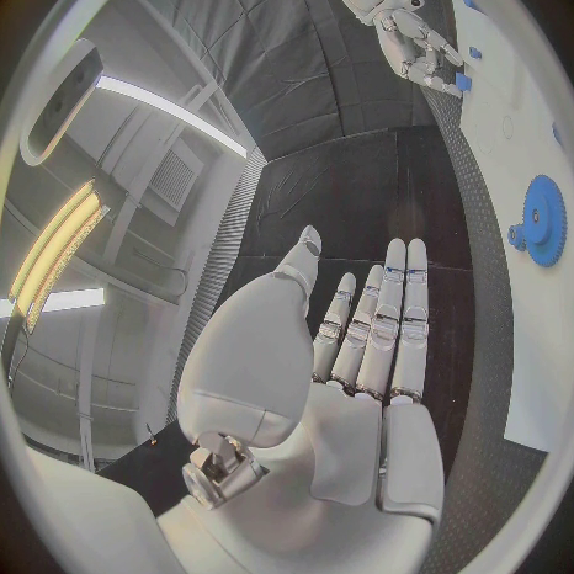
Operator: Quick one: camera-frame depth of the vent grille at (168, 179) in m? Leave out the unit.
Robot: 1.61
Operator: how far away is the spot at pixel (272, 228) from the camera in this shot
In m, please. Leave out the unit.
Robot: 1.12
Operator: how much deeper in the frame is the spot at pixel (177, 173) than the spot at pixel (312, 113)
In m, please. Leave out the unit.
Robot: 0.78
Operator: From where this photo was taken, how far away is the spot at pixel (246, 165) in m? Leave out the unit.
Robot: 1.95
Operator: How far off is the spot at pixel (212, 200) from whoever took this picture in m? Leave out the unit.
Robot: 1.96
